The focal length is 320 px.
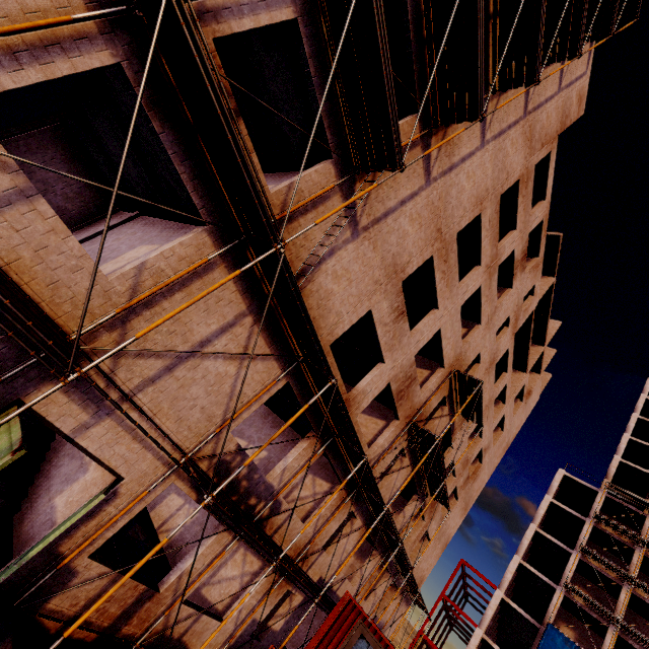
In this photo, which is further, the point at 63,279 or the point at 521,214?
the point at 521,214

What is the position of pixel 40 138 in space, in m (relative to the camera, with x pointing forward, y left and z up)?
(13.39, 11.74, 7.68)

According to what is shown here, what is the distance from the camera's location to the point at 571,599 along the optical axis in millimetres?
31047

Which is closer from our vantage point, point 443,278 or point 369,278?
point 369,278

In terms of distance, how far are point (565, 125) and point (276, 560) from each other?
2555cm

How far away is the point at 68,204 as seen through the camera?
1455 cm

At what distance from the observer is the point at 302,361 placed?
9.68 meters

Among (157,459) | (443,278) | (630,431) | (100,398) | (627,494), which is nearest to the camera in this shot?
(100,398)

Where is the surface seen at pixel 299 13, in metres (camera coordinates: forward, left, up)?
(7.08, 0.54, 6.78)

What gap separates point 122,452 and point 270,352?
163 inches

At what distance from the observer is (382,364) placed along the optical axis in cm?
1344

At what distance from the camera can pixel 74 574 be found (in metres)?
7.36

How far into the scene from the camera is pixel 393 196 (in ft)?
35.4

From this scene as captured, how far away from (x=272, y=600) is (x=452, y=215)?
679 inches

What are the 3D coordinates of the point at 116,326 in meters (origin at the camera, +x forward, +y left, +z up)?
(6.47, 4.16, -0.03)

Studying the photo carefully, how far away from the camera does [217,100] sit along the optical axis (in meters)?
5.11

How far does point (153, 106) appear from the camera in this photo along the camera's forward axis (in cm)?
586

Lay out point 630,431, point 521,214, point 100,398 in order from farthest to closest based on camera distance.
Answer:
point 630,431
point 521,214
point 100,398

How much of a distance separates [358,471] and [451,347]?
8.23 meters

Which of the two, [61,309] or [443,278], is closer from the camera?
[61,309]

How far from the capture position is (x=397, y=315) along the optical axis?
42.5 ft

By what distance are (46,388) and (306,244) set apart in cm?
650

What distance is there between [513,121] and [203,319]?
1612 cm
